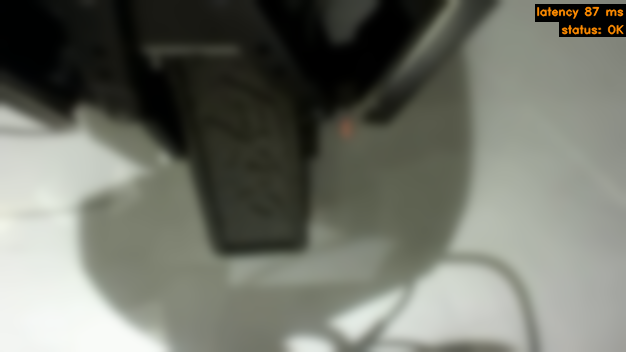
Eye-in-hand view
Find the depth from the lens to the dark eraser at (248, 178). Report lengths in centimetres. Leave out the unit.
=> 16.4
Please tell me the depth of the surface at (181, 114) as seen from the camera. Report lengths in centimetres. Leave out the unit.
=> 14.2
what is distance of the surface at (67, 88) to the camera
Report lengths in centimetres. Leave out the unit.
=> 11.5
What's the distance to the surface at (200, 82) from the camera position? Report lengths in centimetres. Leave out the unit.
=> 13.9
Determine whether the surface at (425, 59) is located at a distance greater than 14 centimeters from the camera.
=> No.
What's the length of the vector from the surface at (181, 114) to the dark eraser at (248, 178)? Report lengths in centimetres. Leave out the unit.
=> 3.9
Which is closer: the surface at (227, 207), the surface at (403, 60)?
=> surface at (403, 60)
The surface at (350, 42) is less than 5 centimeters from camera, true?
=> No.
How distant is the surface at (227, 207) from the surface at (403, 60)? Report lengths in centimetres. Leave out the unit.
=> 10.9
